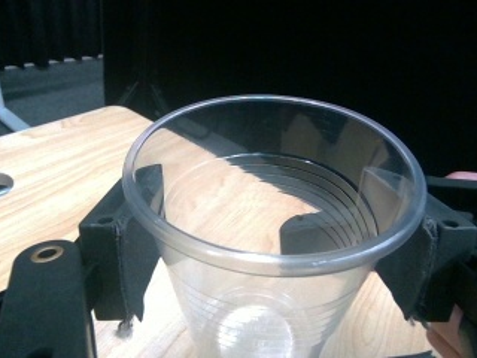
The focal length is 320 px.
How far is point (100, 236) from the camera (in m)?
0.07
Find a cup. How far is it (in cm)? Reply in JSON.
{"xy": [276, 188], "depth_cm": 14.2}
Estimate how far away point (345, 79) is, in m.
0.91
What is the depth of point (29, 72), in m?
2.01
